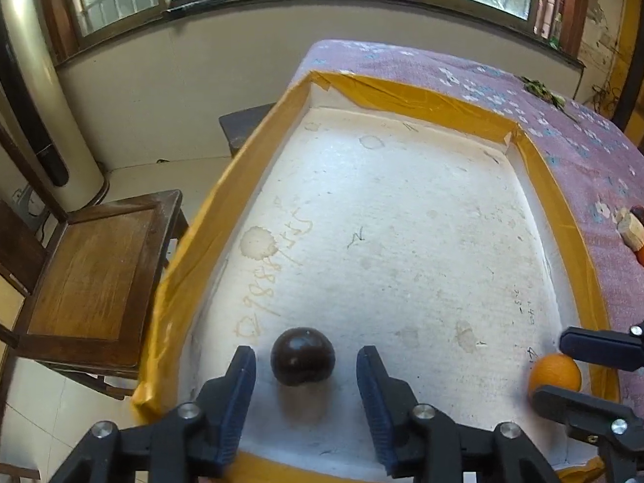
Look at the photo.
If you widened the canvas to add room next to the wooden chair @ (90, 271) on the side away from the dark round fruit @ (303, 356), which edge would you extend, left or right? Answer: left
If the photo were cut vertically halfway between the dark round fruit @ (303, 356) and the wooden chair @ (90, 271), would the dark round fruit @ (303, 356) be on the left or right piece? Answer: right
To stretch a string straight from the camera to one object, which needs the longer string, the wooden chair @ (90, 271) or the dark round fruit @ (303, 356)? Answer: the wooden chair
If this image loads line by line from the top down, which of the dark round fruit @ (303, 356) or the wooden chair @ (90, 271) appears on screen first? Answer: the wooden chair
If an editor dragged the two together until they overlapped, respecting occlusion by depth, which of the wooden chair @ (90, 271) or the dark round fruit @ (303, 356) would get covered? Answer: the wooden chair
